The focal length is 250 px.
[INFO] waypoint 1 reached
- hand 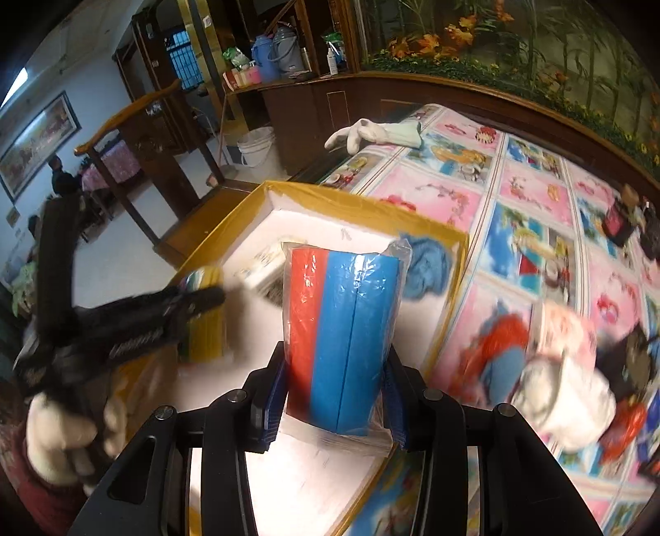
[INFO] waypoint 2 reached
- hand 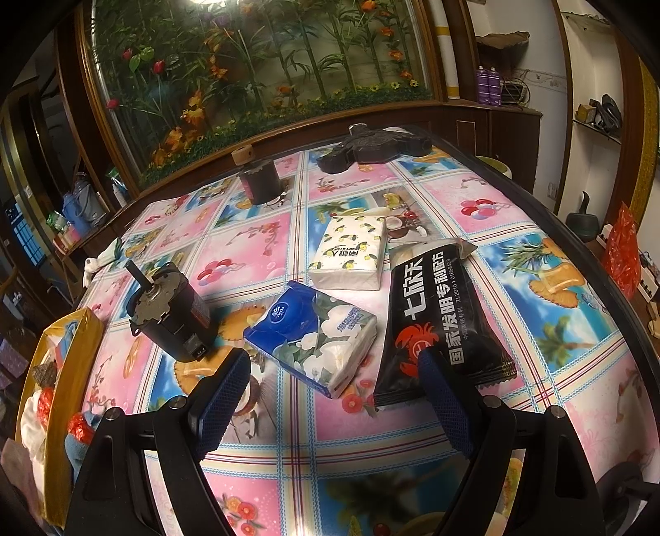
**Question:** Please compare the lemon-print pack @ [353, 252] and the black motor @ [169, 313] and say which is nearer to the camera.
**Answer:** the black motor

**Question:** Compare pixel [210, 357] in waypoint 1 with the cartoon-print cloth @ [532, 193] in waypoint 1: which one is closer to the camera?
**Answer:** pixel [210, 357] in waypoint 1

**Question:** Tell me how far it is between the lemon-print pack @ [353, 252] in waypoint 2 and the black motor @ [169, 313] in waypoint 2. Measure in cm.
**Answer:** 14.4 centimetres

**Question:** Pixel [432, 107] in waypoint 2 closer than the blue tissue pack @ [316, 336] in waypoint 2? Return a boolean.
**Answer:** false

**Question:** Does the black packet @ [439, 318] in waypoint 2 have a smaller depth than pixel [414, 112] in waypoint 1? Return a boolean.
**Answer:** true

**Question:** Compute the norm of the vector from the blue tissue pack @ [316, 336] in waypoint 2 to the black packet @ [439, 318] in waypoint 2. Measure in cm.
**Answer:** 7.0 centimetres

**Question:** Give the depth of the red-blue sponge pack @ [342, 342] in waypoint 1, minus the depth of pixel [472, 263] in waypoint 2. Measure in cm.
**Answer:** -9.3 centimetres

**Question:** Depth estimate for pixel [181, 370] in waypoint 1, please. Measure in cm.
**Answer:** 18.9 centimetres

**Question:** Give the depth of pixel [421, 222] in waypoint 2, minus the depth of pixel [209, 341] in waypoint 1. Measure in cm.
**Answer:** 6.5 centimetres

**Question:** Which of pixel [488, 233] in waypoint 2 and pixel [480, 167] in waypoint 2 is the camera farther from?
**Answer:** pixel [480, 167] in waypoint 2

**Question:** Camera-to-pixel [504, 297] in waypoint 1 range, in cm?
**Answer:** 19.2 centimetres

